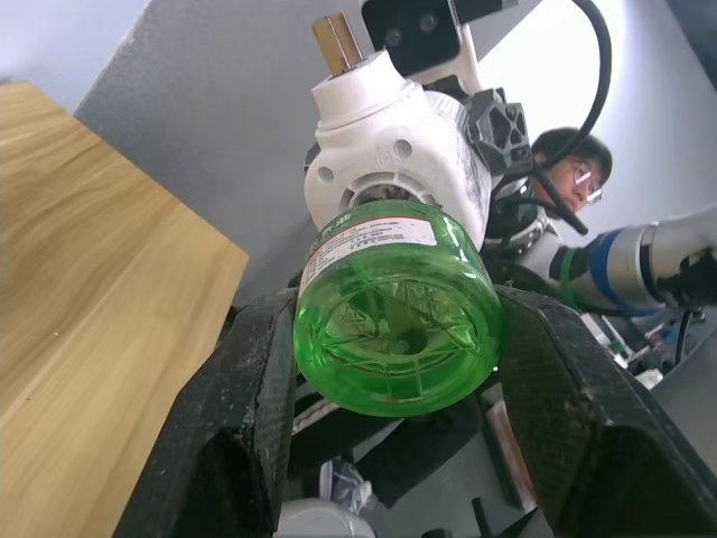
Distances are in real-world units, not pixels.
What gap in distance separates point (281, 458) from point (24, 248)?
0.351 m

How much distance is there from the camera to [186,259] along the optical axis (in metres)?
0.469

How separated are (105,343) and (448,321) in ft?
1.025

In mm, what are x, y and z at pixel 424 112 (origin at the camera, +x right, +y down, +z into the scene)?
(20, -43, 127)

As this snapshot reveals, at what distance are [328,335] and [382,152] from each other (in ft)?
0.185

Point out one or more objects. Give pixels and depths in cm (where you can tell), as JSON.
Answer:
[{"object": "person", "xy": [567, 168]}, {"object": "bottle", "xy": [396, 318], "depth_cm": 9.1}, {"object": "heater", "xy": [392, 151], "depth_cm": 12.2}]

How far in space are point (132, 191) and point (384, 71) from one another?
1.464 ft

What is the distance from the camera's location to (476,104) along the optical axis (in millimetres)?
158

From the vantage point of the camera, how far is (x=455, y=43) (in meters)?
0.203

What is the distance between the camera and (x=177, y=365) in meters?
0.357

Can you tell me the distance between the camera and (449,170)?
4.78 inches

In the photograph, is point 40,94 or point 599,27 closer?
point 599,27

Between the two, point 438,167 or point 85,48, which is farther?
point 85,48

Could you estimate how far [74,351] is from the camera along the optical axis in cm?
29.9

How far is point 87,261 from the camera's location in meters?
0.365

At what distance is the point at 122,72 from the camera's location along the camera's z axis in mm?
694

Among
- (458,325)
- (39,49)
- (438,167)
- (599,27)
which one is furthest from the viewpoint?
(39,49)

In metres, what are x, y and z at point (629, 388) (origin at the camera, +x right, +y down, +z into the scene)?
(0.038, 0.017, 0.060)
